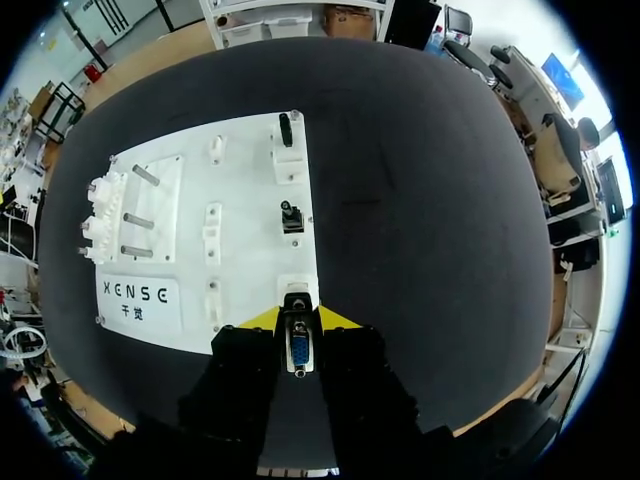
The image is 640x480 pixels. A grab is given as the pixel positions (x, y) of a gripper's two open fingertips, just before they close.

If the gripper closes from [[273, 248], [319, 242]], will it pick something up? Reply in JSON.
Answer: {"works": false, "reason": "slips"}

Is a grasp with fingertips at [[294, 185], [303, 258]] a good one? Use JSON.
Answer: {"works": true}

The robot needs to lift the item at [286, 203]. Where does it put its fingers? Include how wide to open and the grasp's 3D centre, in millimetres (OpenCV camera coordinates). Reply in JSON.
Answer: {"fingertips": [[271, 223], [316, 218]], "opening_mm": 39, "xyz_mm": [-12, -11, 182]}

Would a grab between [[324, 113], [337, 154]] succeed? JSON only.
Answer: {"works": false, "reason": "misses"}

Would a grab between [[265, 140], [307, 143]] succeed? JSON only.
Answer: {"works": true}

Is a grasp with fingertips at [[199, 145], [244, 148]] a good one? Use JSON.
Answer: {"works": true}

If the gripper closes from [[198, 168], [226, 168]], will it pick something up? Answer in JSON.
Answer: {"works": false, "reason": "misses"}

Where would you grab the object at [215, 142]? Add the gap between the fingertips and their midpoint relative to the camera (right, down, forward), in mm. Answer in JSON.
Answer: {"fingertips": [[205, 149], [232, 150]], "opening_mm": 34, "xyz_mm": [-96, -89, 199]}

